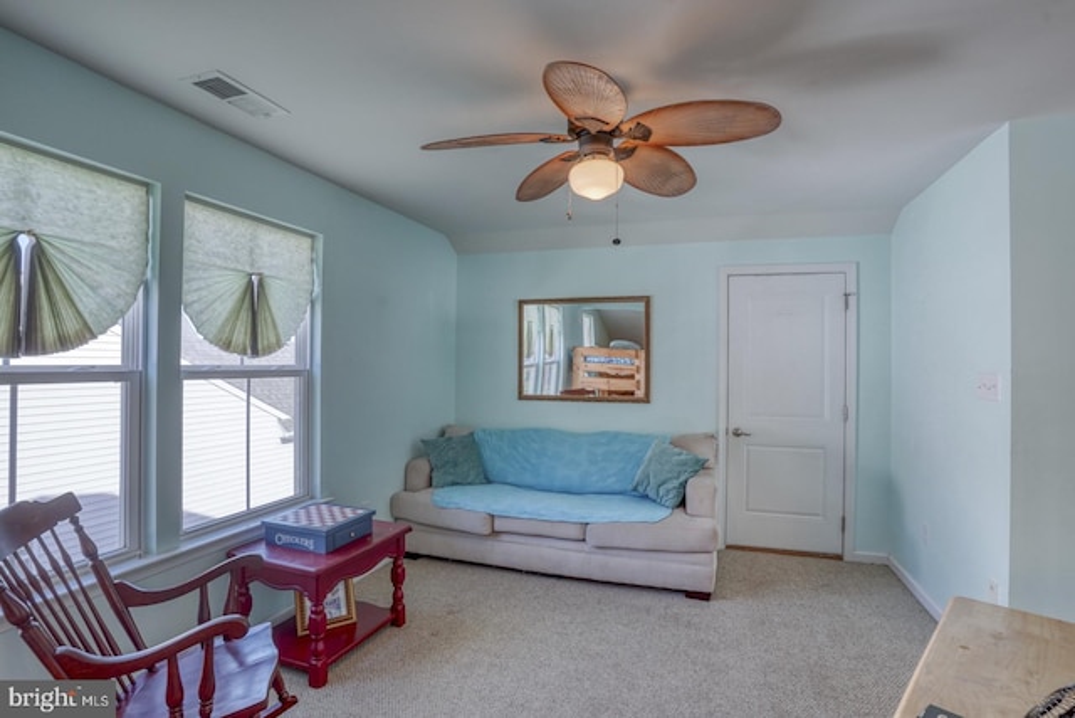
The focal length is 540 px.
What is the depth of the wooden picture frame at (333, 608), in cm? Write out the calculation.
Opposite edges: (294, 615), (355, 601)
Actual span: about 30.2 cm
Apparent span = sqrt((355 - 294)^2 + (615 - 601)^2) = 63 px
Depth = focal length * actual span / apparent span = 540 * 30.2 / 63 = 258.9 cm
